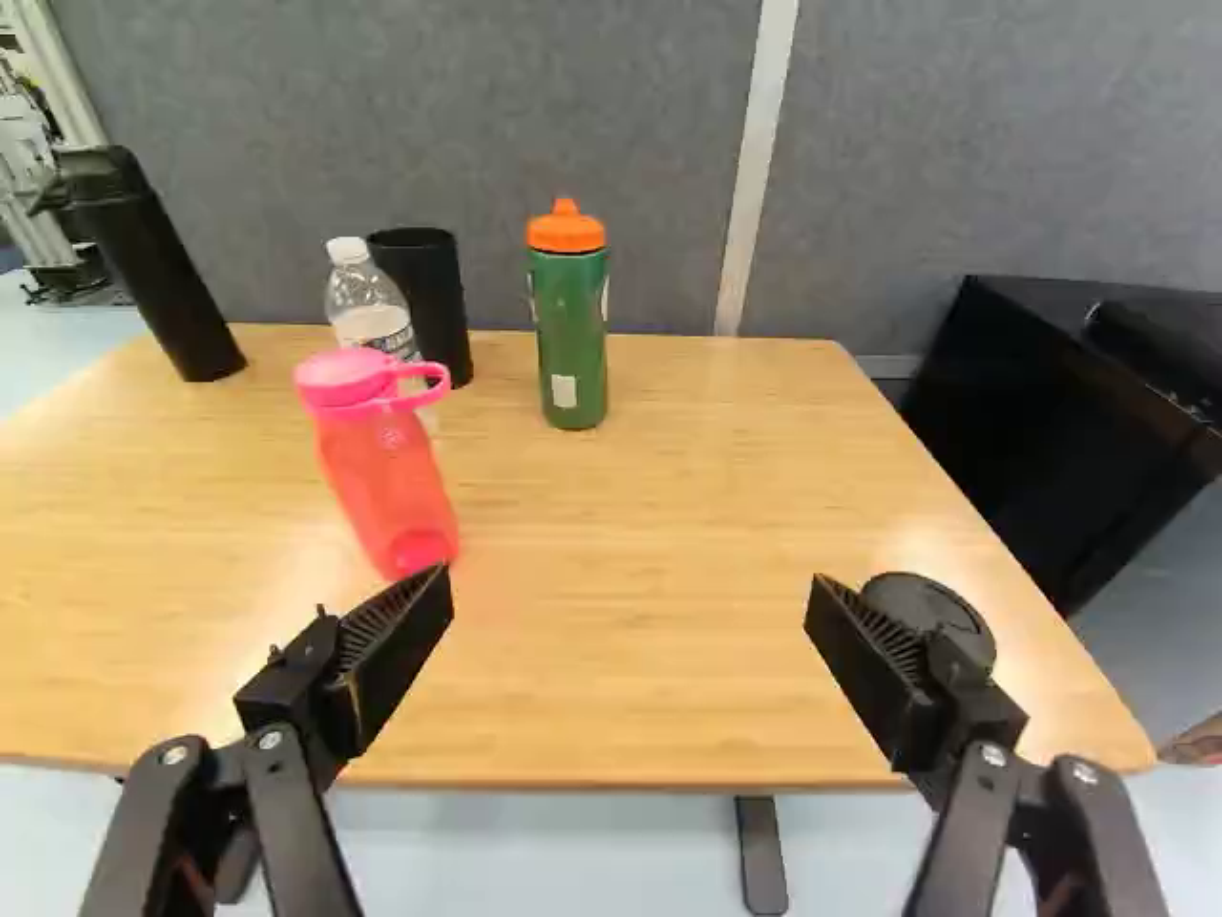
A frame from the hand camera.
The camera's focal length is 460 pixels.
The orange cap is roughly 0.07 m across.
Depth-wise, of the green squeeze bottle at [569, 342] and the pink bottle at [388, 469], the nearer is the pink bottle.
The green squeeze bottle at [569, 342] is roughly 0.07 m across.
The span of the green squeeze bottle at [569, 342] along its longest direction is 0.22 m.
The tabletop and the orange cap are 0.34 m apart.
